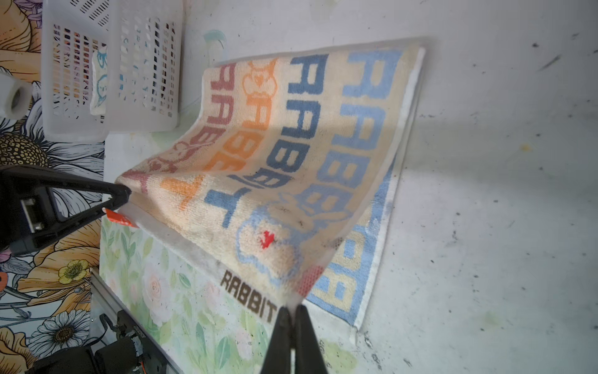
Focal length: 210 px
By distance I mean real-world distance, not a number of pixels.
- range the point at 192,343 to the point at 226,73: 38.8cm
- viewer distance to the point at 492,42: 14.7cm
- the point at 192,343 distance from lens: 34.6cm
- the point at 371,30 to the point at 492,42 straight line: 8.9cm
